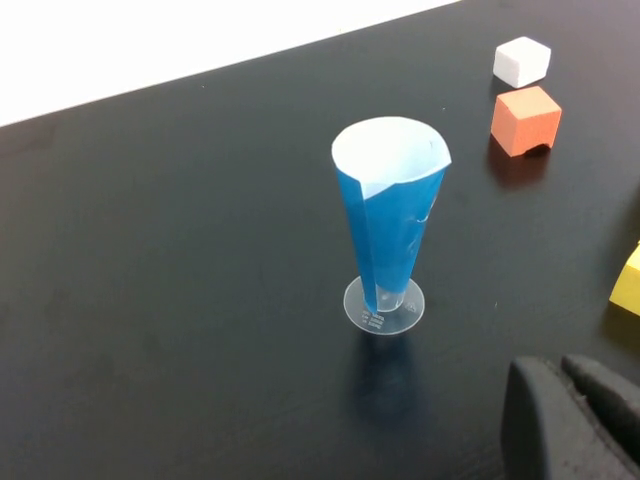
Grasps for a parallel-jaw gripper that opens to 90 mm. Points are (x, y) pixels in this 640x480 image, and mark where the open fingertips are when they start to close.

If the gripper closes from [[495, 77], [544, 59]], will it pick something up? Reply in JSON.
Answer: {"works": true}

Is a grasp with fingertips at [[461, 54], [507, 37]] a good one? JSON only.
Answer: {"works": false, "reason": "misses"}

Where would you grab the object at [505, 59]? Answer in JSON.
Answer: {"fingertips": [[483, 77], [554, 58]]}

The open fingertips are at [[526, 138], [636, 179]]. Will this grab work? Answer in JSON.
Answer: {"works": false, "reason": "finger_hits_object"}

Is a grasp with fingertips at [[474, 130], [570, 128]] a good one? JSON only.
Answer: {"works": true}

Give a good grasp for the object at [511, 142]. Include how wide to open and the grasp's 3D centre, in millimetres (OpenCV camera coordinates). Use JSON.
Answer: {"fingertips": [[482, 139], [562, 122]], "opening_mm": 73, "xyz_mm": [168, -97, 513]}

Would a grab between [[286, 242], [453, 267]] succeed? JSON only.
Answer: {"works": false, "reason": "misses"}

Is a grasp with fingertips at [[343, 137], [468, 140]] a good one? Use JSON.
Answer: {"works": false, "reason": "misses"}

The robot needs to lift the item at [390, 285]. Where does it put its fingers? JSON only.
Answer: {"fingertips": [[313, 188], [465, 194]]}

